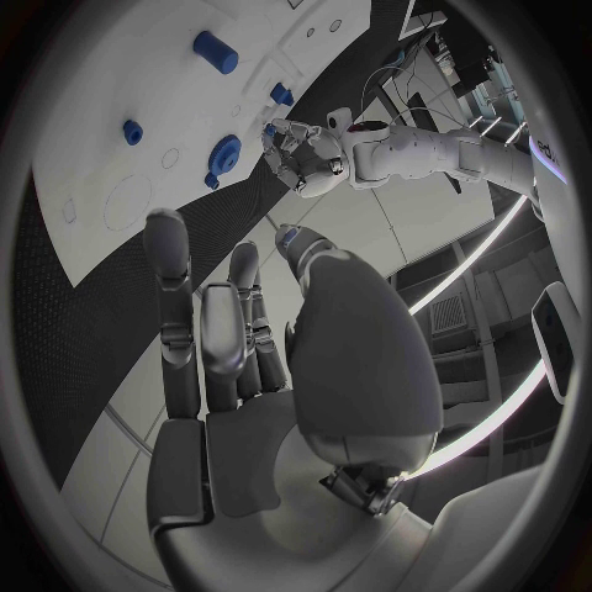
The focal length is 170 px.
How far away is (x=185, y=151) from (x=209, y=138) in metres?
0.038

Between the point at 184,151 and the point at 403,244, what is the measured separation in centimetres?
158.9

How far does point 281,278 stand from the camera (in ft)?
3.794

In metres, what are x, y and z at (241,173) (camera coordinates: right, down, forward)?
(-0.123, -0.236, 0.353)

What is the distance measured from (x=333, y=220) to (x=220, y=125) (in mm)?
1278

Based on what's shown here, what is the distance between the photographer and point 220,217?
18.63 inches

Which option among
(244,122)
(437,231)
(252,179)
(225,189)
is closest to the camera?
(244,122)

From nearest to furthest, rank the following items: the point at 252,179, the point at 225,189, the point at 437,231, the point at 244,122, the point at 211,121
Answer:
the point at 211,121 → the point at 244,122 → the point at 225,189 → the point at 252,179 → the point at 437,231

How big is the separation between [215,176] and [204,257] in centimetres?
43.8

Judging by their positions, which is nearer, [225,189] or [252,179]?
[225,189]

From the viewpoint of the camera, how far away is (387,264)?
4.343 ft

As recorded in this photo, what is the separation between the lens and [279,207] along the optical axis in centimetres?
125.3

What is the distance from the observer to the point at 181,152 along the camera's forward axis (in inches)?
6.01

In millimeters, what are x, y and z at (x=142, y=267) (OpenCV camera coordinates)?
(-312, -46, 262)

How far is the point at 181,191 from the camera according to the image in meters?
0.212

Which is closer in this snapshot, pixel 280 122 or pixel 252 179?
pixel 280 122

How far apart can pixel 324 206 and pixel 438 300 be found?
158.7 centimetres

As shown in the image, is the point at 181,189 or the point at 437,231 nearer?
the point at 181,189

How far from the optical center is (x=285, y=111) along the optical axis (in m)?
0.260

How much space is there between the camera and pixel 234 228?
73.0 centimetres

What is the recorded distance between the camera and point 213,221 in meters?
0.449

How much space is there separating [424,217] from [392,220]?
0.319 metres

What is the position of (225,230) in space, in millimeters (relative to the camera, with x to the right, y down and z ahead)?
(-265, -206, 612)
